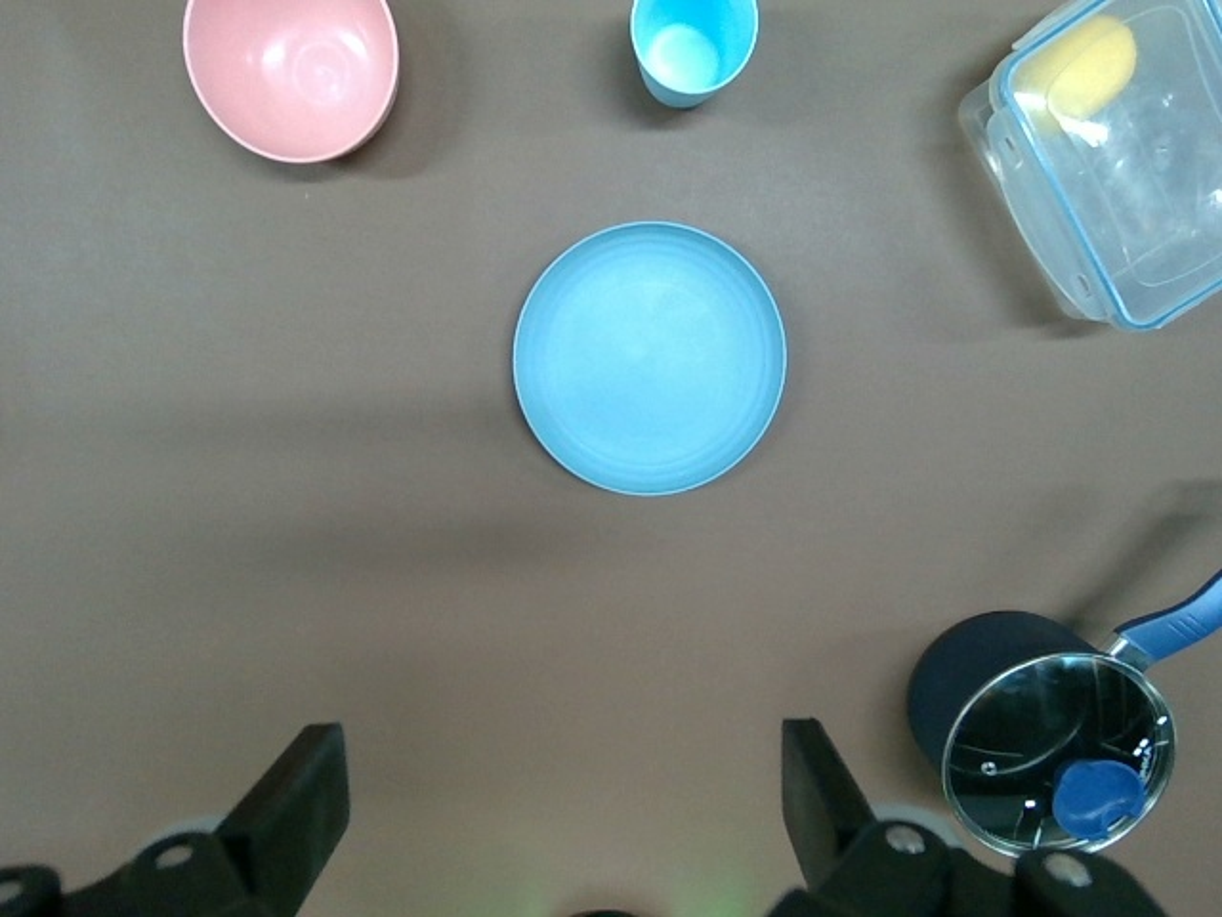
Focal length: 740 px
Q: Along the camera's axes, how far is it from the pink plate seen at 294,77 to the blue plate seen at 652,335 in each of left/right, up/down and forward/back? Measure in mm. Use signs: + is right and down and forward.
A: +251, +174, +42
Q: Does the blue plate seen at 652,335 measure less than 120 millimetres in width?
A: No
